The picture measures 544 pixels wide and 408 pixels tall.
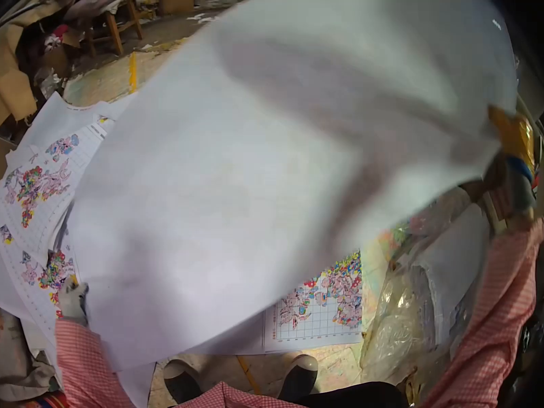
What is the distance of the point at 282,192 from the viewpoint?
386 mm

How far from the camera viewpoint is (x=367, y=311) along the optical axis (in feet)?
1.850

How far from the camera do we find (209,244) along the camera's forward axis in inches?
15.90

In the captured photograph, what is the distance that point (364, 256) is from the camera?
63.0 centimetres

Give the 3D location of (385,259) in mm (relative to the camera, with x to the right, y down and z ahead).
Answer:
(398, 185, 635)

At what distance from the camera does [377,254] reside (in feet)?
2.089

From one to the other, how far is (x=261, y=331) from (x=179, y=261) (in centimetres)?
29.1

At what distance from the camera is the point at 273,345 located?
0.470 metres

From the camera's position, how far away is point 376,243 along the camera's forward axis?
0.641m

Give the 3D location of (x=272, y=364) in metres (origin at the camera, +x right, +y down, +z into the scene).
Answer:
(0.015, 0.438, 0.453)

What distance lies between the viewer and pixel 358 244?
0.467 meters

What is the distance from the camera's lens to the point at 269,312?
506 millimetres

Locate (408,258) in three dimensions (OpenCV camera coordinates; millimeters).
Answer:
(466, 175, 579)

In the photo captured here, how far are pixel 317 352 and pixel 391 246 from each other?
1.438ft
